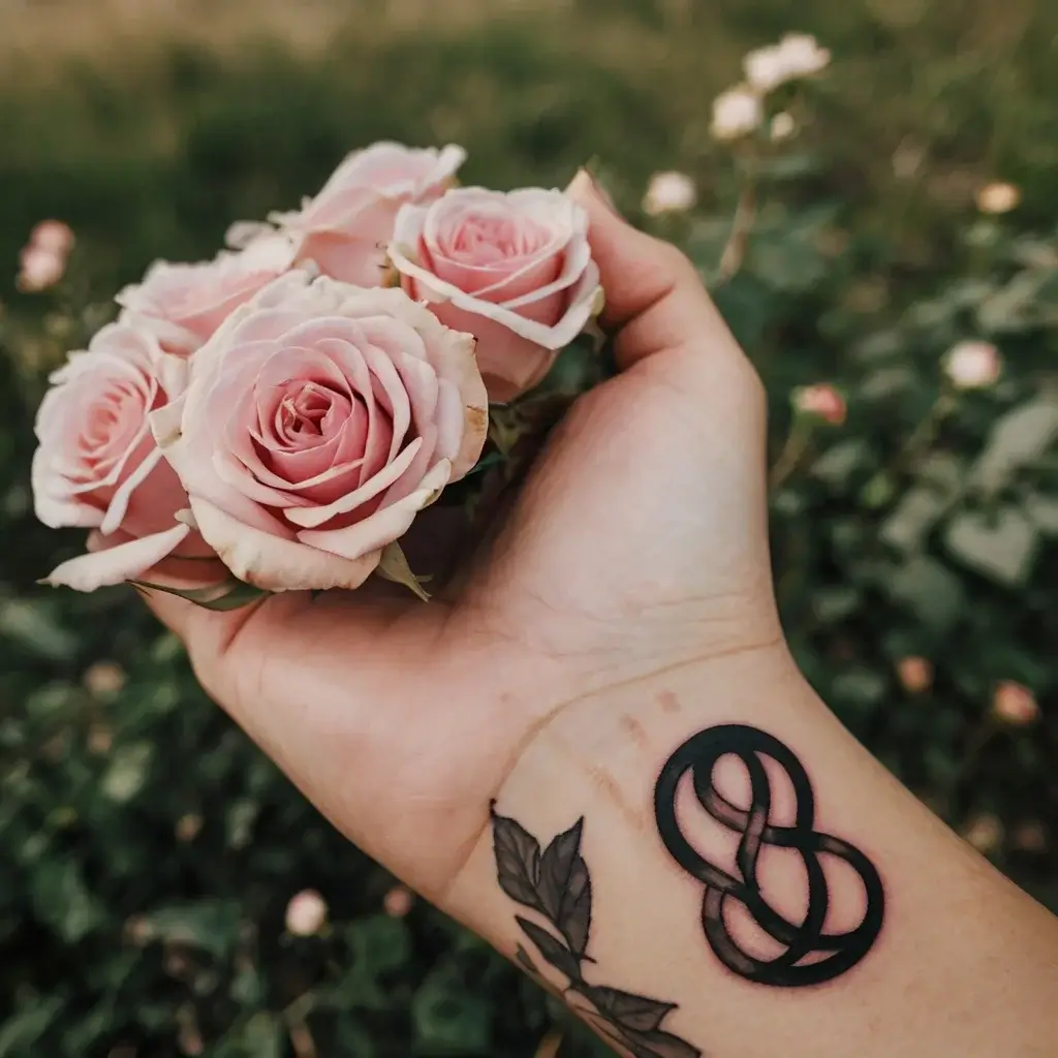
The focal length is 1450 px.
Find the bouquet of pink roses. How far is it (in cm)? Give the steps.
Position in the image: (320, 380)
Opposite edges: (50, 524), (587, 240)
Size in pixels = √((587 - 50)² + (524 - 240)²) = 607 px
True size ≈ 11.7 cm
Depth = focal length · true size / size in pixels = 1450 · 11.7 / 607 = 27.9 cm
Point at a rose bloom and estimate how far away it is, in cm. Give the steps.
Position in the image: (322, 429)
Opposite edges: (206, 539), (437, 320)
Size in pixels = √((437 - 206)² + (539 - 320)²) = 318 px
True size ≈ 5.7 cm
Depth = focal length · true size / size in pixels = 1450 · 5.7 / 318 = 26.0 cm
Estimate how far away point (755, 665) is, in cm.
30.2
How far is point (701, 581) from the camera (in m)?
0.302
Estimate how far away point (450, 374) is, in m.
0.266
